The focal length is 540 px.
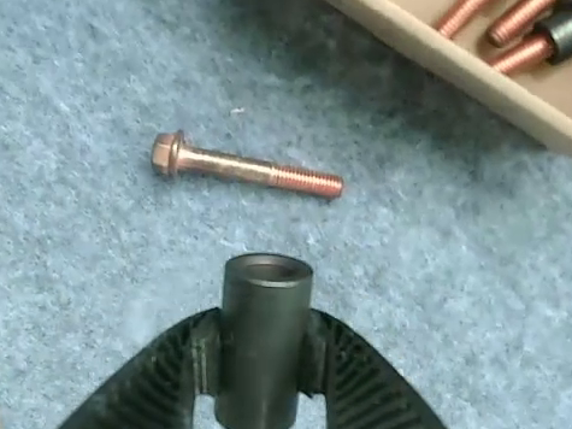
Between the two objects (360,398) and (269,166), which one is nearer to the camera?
(360,398)

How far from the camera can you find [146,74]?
0.695 ft

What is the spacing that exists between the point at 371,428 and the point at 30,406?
0.715ft

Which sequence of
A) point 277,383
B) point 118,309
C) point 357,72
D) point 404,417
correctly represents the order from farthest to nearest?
point 118,309, point 357,72, point 277,383, point 404,417

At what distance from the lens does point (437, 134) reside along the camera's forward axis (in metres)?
0.216

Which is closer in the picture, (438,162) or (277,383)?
(277,383)

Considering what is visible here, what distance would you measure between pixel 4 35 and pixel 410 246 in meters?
0.180

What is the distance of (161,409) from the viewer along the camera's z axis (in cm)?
9.1

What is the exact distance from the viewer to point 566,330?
0.237 m

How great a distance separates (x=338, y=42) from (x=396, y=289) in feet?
0.344

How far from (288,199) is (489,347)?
11.2cm

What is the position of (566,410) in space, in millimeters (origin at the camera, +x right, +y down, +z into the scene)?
(129, 90, 248)

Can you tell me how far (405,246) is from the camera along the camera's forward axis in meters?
0.228

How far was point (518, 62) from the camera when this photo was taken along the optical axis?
19.3cm

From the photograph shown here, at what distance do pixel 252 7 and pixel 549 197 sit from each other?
0.140m

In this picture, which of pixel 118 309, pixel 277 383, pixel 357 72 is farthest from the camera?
pixel 118 309

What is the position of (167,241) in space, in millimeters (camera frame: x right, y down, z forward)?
(-50, 12, 230)

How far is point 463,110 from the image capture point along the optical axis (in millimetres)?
213

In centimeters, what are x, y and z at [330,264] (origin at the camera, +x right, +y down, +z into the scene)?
(1.9, 2.1, 23.1)

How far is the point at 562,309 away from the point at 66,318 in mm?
217

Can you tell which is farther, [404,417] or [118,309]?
[118,309]

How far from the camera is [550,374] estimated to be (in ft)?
0.798

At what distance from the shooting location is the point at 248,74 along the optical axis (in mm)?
211
